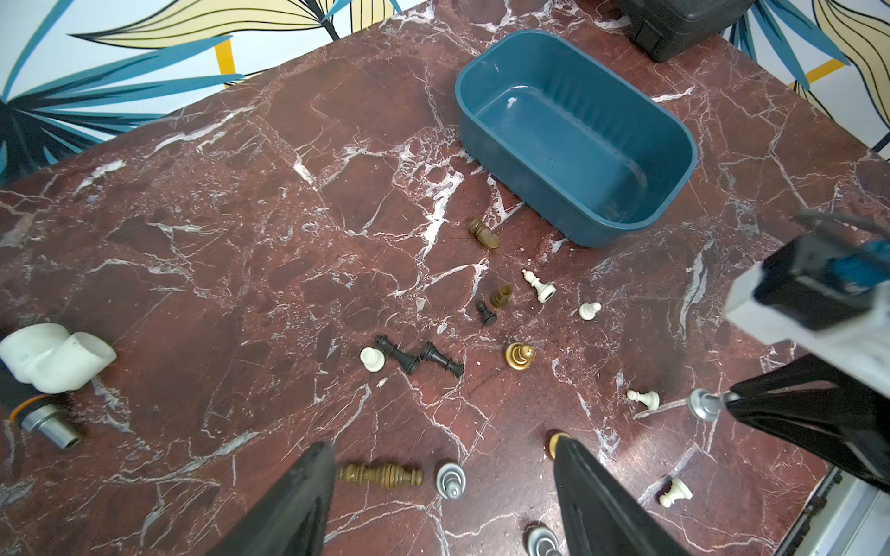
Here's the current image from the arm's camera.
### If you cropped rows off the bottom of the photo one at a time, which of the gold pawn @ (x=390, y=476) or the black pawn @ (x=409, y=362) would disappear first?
the gold pawn

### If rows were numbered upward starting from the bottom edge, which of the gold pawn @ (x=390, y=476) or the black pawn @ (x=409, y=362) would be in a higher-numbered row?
the black pawn

